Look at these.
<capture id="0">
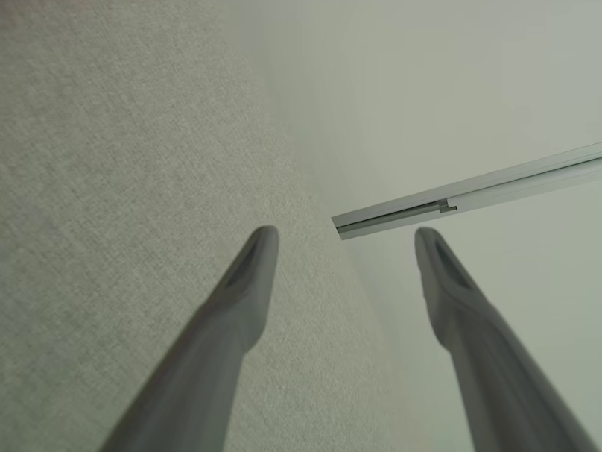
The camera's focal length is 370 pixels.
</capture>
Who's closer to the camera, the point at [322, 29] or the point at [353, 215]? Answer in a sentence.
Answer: Weighing the point at [322, 29] against the point at [353, 215] for camera distance, the nearer is the point at [322, 29].
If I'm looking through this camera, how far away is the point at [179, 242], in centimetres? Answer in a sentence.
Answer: From where the picture was taken, the point at [179, 242] is about 21.2 centimetres away.
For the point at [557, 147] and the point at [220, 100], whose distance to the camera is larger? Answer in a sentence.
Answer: Out of the point at [557, 147] and the point at [220, 100], the one further from the camera is the point at [557, 147].
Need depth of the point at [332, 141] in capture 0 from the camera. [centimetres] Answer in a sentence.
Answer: In camera coordinates, the point at [332, 141] in capture 0 has a depth of 70.8 centimetres.
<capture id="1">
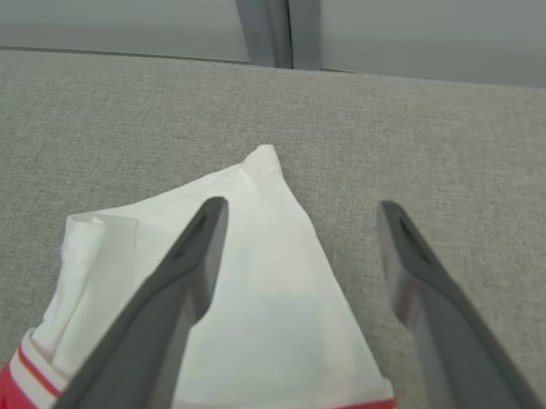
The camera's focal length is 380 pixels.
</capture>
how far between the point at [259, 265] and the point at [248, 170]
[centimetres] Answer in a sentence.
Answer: The 3D distance between the point at [259, 265] and the point at [248, 170] comes to 4.9 centimetres.
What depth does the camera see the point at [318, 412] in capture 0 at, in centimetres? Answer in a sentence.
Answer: Looking through the camera, the point at [318, 412] in capture 0 is about 28.8 centimetres away.
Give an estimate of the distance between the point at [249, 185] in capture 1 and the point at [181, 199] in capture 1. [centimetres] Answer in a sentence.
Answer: The point at [249, 185] in capture 1 and the point at [181, 199] in capture 1 are 3.4 centimetres apart.
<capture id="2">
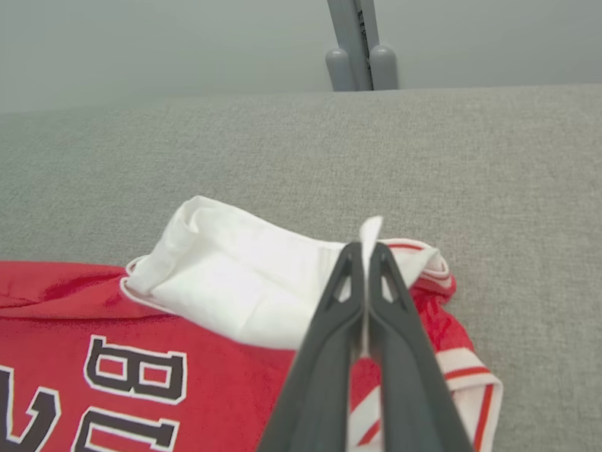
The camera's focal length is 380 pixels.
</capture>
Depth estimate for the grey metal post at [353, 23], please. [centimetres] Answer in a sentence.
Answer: Relative to the camera, the grey metal post at [353, 23] sits at a depth of 53.6 centimetres.
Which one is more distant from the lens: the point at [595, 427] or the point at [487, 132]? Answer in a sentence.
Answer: Of the pair the point at [595, 427] and the point at [487, 132], the one farther out is the point at [487, 132].
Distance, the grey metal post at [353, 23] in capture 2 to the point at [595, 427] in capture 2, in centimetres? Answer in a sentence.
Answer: The straight-line distance between the grey metal post at [353, 23] in capture 2 and the point at [595, 427] in capture 2 is 55.3 centimetres.
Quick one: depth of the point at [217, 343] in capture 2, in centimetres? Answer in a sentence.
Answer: The estimated depth of the point at [217, 343] in capture 2 from the camera is 20.3 centimetres.
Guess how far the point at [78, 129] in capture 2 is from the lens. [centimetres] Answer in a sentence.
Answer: The point at [78, 129] in capture 2 is at a depth of 40.9 centimetres.
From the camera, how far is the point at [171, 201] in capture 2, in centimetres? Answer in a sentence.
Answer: The point at [171, 201] in capture 2 sits 28.5 centimetres from the camera.
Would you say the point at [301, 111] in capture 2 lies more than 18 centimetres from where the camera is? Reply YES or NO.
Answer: YES
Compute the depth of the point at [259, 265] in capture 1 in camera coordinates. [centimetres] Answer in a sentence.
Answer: Relative to the camera, the point at [259, 265] in capture 1 sits at a depth of 16.8 centimetres.
